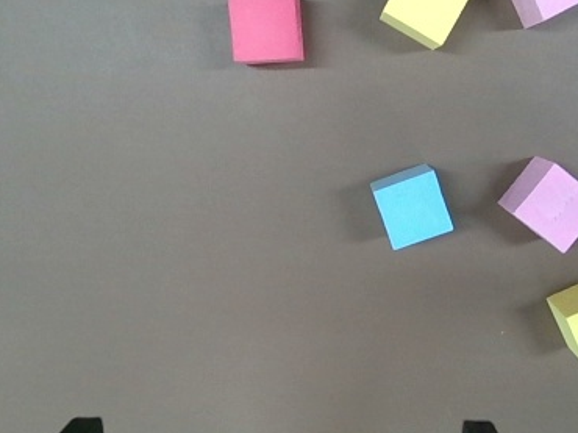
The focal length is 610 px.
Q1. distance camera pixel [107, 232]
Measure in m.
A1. 0.658

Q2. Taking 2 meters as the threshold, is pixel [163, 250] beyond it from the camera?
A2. no

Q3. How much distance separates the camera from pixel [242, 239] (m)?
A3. 0.645

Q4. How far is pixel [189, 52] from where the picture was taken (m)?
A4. 0.613

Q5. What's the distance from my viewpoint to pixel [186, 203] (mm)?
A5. 643

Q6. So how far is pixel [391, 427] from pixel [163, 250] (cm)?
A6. 32.0

